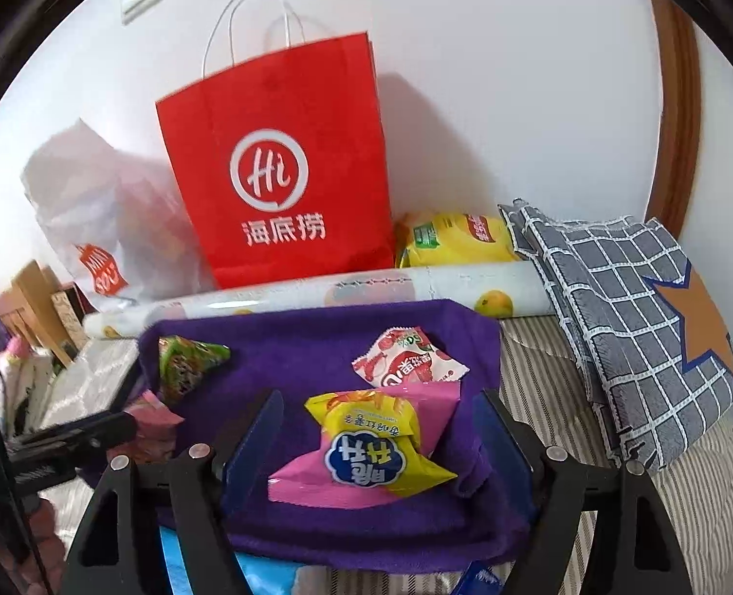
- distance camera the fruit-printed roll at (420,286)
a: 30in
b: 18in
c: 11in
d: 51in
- c
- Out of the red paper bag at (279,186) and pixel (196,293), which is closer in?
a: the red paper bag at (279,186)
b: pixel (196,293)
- a
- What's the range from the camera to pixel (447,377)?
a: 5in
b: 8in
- b
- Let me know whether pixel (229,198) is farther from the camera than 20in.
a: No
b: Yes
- a
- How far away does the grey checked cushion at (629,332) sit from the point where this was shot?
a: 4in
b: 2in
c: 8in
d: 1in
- c
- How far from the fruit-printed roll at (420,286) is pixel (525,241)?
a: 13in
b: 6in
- b
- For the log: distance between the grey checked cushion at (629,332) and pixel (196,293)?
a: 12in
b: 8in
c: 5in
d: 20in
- d
